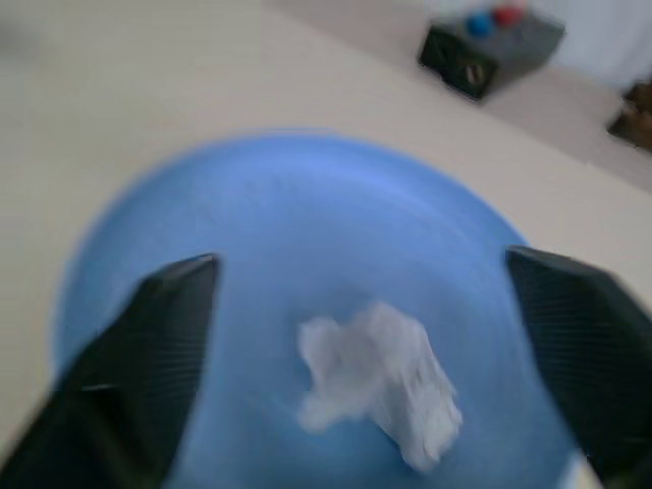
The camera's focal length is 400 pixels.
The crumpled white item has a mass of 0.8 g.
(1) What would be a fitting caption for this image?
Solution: Gripper above a crumpled scrap on blue
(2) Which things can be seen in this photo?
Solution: A round blue plate or dish, a crumpled white scrap, two dark gripper fingers, a dark box with red and blue parts on top, and part of a brown object are in view.
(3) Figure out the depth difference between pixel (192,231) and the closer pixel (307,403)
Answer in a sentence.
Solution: The depth gap between pixel (307,403) and the farther pixel (192,231) is 3.7 centimeters.
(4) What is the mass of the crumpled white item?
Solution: 0.8 g
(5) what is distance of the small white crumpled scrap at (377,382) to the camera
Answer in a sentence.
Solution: From the viewpoint of this photo, the small white crumpled scrap at (377,382) is 15.5 centimeters away.
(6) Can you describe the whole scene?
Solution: Two dark gripper fingers reach in over a round blue dish holding a crumpled white scrap, which rests on a pale surface. Behind it are a dark box with a blue and a red part on top and a piece of something brown at the right edge. The picture is rather blurry.
